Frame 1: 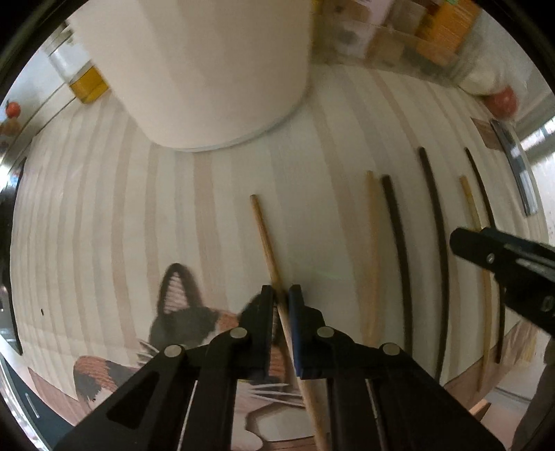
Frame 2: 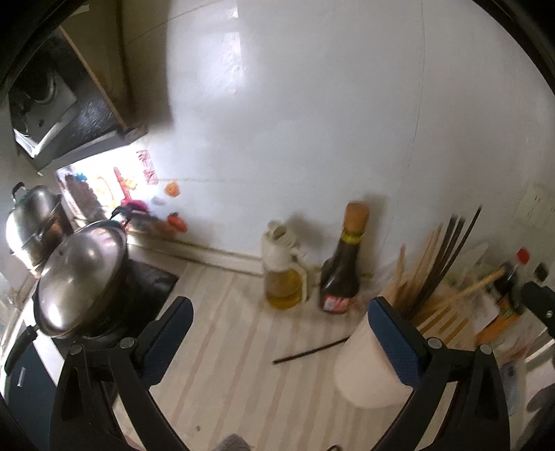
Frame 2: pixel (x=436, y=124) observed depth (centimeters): 18.6
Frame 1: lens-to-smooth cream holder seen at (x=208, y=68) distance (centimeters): 7.8
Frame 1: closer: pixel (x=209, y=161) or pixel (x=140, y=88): pixel (x=140, y=88)
